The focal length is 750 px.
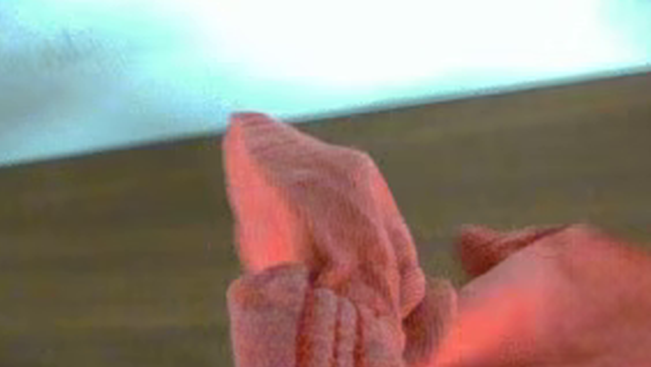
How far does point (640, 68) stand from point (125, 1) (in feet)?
1.087

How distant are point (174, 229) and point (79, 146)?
11.6 centimetres

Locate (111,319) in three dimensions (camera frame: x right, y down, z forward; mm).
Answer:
(-155, 99, 526)

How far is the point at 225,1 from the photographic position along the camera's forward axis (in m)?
0.433

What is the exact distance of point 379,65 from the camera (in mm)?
504

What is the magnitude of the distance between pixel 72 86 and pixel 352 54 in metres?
0.192

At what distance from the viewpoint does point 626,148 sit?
19.53 inches

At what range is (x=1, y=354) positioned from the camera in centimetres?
53.4

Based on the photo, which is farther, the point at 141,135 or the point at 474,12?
the point at 141,135

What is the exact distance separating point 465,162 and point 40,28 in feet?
0.939

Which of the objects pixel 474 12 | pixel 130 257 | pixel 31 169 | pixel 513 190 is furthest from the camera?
pixel 31 169

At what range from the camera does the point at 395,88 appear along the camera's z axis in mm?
529

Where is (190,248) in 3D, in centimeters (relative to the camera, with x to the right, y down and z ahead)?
(-9.9, 4.7, 53.6)

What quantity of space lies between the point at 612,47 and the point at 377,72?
5.73 inches

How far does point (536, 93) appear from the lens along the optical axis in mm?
525

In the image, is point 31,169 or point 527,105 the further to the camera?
point 31,169

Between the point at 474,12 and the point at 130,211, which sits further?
the point at 130,211

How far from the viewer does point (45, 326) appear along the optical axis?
21.05 inches

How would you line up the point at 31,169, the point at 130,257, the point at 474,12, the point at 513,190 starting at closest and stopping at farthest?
1. the point at 474,12
2. the point at 513,190
3. the point at 130,257
4. the point at 31,169

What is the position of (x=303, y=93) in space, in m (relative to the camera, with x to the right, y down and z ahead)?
(-0.017, -0.062, 0.531)

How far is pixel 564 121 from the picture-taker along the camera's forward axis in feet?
1.684

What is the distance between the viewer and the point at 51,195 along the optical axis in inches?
22.99
